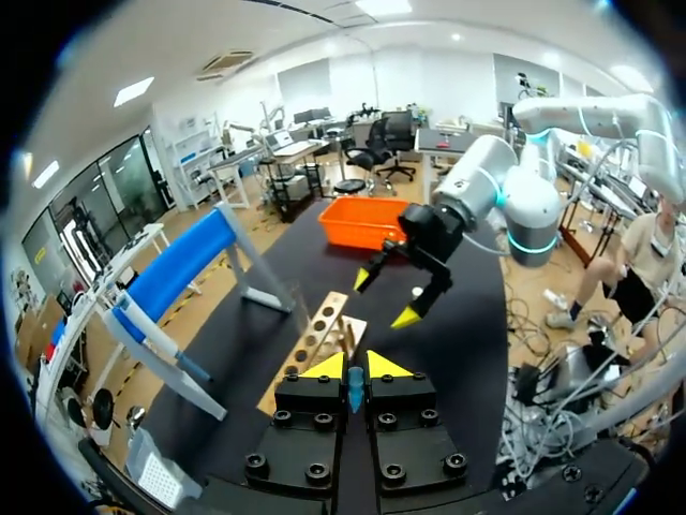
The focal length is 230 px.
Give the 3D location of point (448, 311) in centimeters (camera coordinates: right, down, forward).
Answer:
(19.8, 9.0, 44.8)

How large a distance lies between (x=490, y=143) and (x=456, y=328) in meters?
0.363

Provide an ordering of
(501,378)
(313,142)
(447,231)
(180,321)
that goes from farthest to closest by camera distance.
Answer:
(313,142) > (180,321) > (501,378) > (447,231)

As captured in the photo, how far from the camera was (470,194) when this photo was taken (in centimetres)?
30.0

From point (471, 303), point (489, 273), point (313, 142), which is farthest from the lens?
point (313, 142)

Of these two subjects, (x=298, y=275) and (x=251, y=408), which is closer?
(x=251, y=408)

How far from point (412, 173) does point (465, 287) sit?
294.1 centimetres

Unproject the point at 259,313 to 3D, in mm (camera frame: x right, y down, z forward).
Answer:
(-226, 107, 504)

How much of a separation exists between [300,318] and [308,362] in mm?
75

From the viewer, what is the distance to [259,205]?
9.653 ft

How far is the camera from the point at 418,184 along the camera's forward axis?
9.177 feet

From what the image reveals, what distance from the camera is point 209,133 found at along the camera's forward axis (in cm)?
342.1

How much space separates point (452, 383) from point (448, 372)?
22 mm

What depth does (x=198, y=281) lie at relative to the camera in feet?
6.108

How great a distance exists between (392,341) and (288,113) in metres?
6.484

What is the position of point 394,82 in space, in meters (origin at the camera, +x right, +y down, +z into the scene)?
(0.859, -3.998, 3.603)

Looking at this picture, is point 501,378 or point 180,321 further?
point 180,321

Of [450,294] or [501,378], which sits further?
[450,294]

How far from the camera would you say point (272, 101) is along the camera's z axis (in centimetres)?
455.5

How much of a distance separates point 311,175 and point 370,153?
2.956ft

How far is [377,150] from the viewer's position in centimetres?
223.0

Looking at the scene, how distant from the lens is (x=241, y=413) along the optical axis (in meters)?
0.322

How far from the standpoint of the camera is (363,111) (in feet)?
11.660
